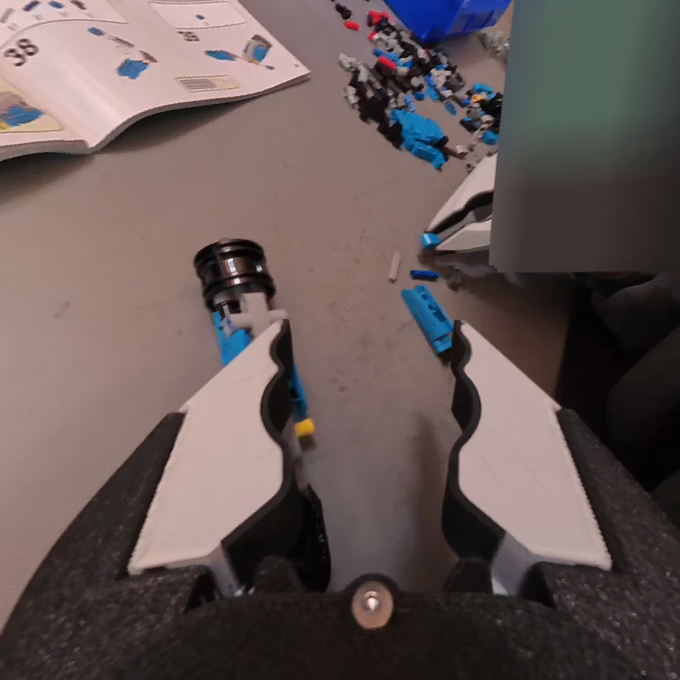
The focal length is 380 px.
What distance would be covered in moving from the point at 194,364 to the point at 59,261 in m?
0.06

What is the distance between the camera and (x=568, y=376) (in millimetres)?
299

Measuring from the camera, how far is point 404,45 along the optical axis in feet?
1.33

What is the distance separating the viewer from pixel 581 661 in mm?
41

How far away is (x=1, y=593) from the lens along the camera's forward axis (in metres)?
0.11

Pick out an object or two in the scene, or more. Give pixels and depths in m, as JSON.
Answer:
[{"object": "open instruction booklet", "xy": [72, 53], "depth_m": 0.190}, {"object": "table", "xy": [72, 298], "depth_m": 0.156}]

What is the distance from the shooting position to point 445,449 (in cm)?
20.7

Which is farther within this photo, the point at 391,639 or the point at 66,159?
the point at 66,159

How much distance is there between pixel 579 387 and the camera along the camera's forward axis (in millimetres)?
292

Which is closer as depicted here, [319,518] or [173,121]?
[319,518]

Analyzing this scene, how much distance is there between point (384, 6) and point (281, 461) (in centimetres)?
53.4

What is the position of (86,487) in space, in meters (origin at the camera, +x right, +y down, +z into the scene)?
(-0.082, 0.049, 0.131)

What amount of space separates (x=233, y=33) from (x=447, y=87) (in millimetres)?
254

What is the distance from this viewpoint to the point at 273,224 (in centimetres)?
22.1

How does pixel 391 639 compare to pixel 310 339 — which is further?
pixel 310 339

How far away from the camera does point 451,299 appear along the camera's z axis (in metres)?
0.27

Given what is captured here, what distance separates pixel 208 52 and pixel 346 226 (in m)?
0.13

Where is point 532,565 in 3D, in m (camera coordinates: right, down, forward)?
(0.032, 0.037, 0.057)
